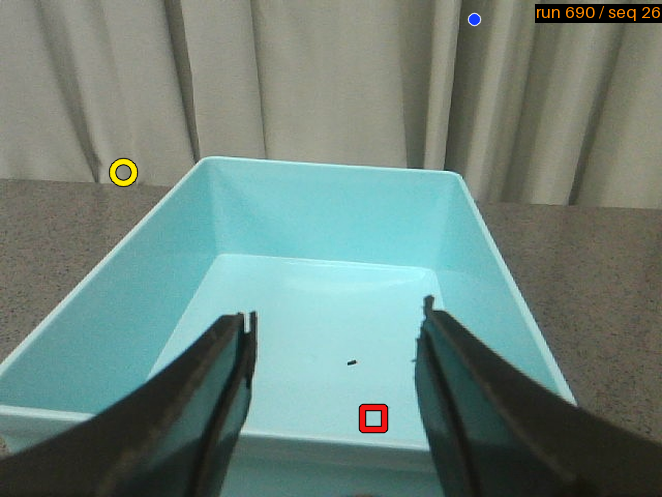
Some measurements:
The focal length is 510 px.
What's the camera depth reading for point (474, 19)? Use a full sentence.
The camera is separated from point (474, 19) by 0.614 metres.
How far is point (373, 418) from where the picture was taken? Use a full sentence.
Point (373, 418) sits 0.325 metres from the camera.
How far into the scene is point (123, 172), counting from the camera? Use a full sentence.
The distance from the camera to point (123, 172) is 0.669 metres.
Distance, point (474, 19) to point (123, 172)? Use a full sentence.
A string stretched from point (474, 19) to point (123, 172) would measure 0.482 metres.
